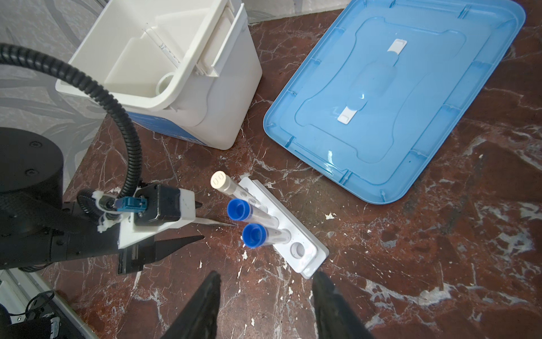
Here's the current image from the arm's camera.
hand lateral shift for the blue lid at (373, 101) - Right 7.0 inches
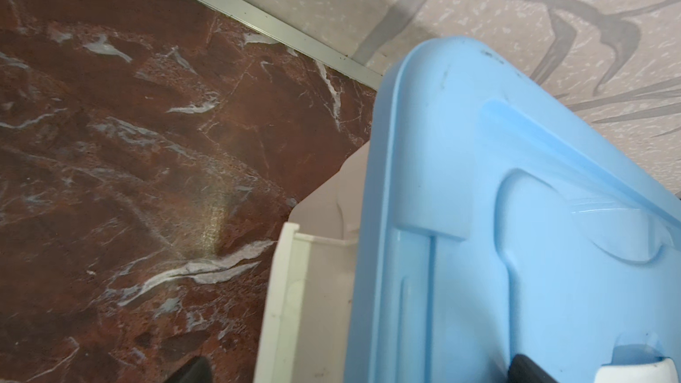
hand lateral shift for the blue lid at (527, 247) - Right 2.6 inches
